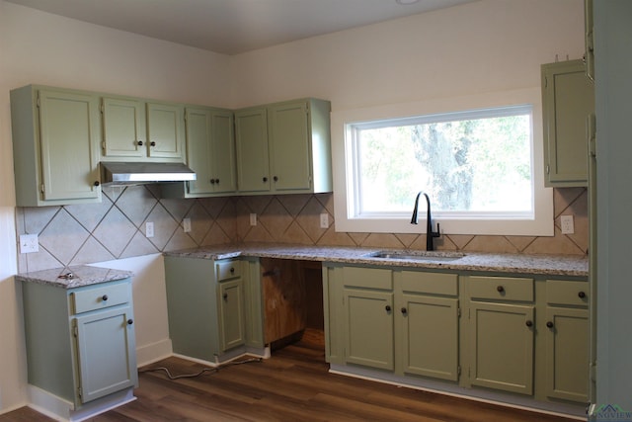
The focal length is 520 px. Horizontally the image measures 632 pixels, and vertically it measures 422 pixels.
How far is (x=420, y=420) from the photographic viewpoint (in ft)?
9.36

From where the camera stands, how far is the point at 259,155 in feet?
13.9

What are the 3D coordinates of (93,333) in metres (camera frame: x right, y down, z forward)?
(-1.32, 0.72, 3.07)

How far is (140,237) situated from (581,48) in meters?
3.28

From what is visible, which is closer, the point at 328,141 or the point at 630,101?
the point at 630,101

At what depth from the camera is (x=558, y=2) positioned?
10.4 feet

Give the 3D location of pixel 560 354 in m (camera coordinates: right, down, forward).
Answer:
(1.31, 0.77, 2.77)

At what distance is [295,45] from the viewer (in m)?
4.34

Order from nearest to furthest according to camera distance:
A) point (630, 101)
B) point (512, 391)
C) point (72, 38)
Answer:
1. point (630, 101)
2. point (512, 391)
3. point (72, 38)

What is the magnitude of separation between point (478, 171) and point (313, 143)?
1.23 m

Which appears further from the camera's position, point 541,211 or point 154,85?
point 154,85

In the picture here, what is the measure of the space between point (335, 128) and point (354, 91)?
0.32 meters

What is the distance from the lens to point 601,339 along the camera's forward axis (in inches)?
51.9

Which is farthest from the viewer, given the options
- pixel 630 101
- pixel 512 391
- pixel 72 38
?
pixel 72 38

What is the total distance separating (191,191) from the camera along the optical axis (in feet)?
13.1

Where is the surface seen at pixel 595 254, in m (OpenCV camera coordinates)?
(0.73, 0.11, 1.36)

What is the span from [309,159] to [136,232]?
1428mm

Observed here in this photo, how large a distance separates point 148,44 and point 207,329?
2252 millimetres

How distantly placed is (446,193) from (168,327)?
2.41 metres

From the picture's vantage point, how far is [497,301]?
2.92 meters

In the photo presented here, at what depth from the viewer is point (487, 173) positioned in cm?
361

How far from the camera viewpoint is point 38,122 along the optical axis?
10.2ft
